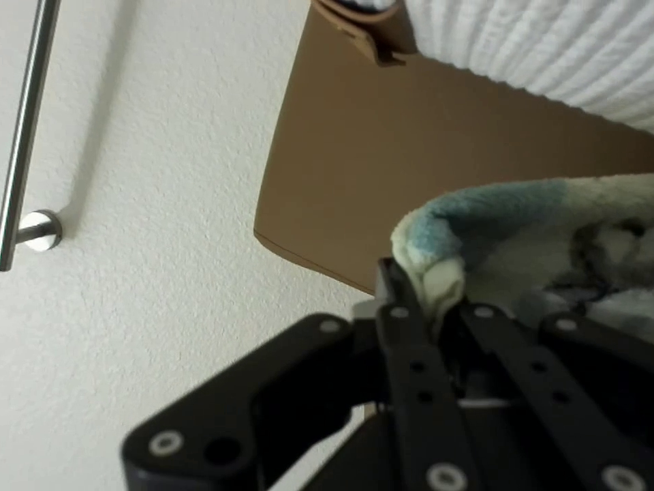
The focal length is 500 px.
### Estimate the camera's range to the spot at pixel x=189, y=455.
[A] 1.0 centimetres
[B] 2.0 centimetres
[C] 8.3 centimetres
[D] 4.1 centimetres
C

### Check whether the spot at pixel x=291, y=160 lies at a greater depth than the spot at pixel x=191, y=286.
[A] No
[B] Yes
A

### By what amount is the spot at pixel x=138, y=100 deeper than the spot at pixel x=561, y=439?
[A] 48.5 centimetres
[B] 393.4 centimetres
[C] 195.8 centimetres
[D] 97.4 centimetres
A

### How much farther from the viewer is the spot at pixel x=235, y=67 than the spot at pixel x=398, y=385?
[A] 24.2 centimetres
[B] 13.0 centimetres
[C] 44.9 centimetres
C

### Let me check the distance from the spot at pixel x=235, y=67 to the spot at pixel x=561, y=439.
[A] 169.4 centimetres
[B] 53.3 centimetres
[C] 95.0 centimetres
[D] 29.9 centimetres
B

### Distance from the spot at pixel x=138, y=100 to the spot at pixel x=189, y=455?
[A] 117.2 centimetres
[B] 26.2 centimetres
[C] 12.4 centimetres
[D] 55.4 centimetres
D

